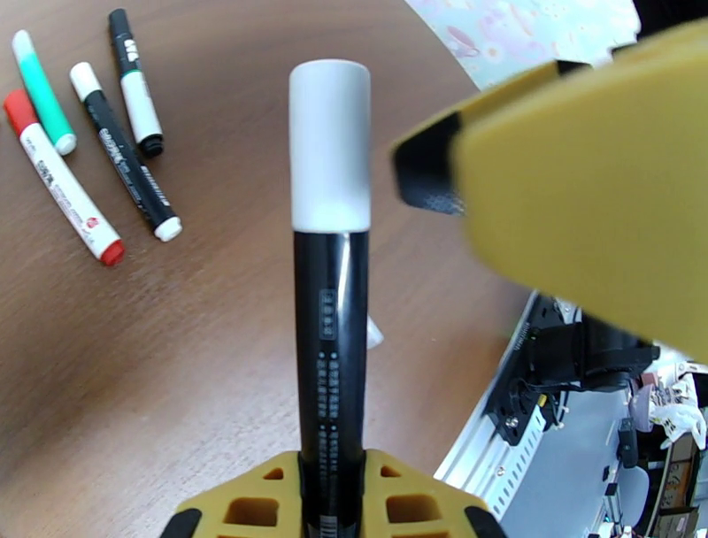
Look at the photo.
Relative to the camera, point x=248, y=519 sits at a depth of 0.07 meters.
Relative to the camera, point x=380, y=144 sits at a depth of 0.31 meters.
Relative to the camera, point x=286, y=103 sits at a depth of 0.26 meters.
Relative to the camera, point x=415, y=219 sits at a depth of 0.31 meters.
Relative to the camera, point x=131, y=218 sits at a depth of 0.19 meters.
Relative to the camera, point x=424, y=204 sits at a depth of 0.09 meters.
